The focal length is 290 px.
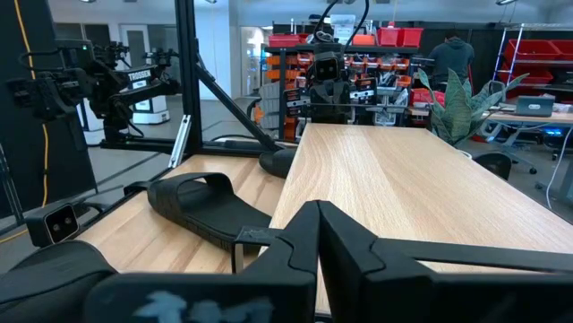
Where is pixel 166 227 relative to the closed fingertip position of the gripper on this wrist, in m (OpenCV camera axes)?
(-0.199, 0.080, 0.334)

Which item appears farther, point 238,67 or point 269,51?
point 238,67

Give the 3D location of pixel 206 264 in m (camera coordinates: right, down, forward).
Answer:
(-0.104, 0.128, 0.366)

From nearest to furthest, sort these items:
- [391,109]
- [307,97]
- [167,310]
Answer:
[167,310] → [307,97] → [391,109]

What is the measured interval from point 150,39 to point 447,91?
4.525 meters

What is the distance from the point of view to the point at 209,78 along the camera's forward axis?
0.709 meters

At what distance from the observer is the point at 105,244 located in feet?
1.312

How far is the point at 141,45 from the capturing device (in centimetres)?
410.7

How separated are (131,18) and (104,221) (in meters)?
4.604

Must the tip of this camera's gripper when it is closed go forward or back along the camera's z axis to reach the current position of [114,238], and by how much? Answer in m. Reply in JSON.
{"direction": "forward", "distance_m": 0.305}

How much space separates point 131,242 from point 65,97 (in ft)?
1.444

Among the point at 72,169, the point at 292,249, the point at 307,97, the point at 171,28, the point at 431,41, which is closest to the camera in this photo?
the point at 292,249

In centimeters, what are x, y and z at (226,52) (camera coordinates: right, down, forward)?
(-93.7, -167.4, 439.0)

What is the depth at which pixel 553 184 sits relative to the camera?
251.2cm

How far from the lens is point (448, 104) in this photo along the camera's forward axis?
1.769ft

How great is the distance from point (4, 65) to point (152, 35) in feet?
8.298

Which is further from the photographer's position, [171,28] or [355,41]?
[171,28]

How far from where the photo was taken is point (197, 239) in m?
0.416

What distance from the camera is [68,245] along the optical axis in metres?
0.338

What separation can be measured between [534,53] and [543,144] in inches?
45.46

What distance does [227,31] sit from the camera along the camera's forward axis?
432.7cm

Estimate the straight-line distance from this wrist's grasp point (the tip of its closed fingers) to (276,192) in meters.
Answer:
0.462

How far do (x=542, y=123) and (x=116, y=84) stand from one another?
232.1 cm

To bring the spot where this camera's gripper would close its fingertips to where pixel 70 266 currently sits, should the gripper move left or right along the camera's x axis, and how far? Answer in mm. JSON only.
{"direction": "left", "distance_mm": 216}

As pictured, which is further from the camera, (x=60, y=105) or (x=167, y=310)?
(x=60, y=105)

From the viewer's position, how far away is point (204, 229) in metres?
0.406

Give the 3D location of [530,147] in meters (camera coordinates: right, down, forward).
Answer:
(2.524, -0.161, 2.996)
